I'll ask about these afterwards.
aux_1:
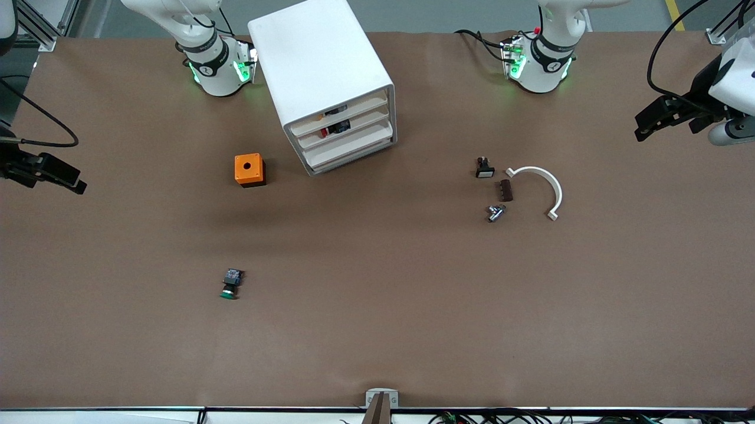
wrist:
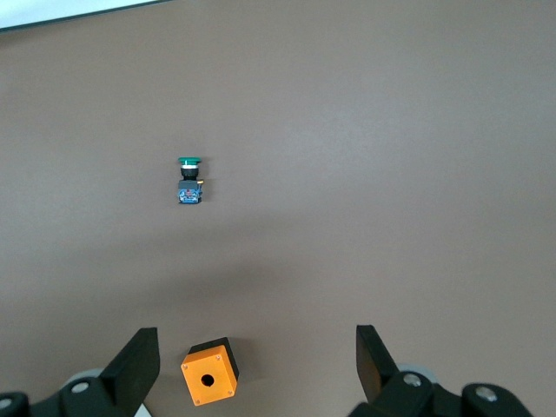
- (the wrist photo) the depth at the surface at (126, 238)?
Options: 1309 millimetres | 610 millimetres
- 610 millimetres
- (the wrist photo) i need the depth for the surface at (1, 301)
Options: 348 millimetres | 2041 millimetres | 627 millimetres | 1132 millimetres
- 627 millimetres
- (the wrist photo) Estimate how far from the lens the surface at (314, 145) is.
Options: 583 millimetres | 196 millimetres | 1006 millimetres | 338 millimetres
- 583 millimetres
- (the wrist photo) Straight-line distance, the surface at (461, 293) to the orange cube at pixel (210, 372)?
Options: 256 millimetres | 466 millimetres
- 466 millimetres
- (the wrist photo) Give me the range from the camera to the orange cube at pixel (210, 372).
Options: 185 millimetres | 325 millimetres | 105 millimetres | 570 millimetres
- 570 millimetres
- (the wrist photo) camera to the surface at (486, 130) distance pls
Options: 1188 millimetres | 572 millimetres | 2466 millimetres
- 572 millimetres
